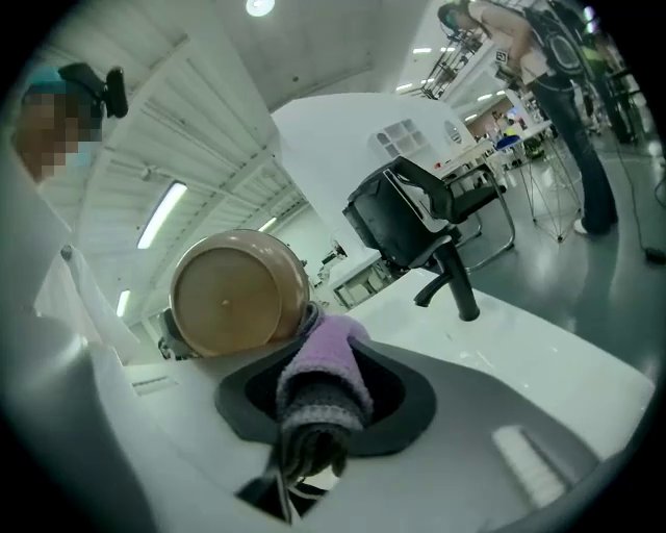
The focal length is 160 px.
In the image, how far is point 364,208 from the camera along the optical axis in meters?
1.490

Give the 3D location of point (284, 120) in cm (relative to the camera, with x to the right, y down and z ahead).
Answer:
(-83.5, -268.4, 234.4)

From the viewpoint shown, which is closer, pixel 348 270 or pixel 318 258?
pixel 348 270

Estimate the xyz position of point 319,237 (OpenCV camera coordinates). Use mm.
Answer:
(-283, -768, 5077)

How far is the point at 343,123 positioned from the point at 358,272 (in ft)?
9.244

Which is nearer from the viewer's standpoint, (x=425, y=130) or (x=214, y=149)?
(x=214, y=149)

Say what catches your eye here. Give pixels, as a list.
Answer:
- purple-and-grey cloth (327,364)

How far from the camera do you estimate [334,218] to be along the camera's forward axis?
186.4 cm

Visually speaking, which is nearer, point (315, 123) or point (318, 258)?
point (315, 123)

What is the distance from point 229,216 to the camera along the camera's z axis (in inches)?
126.83

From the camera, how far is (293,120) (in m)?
2.343

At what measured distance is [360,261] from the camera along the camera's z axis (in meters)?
1.226

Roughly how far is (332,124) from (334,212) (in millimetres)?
1969

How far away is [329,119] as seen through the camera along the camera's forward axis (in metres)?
2.327

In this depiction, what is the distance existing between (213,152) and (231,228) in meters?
2.605

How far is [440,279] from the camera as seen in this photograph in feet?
0.794

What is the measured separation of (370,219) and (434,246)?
4.409ft

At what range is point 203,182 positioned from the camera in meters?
1.714
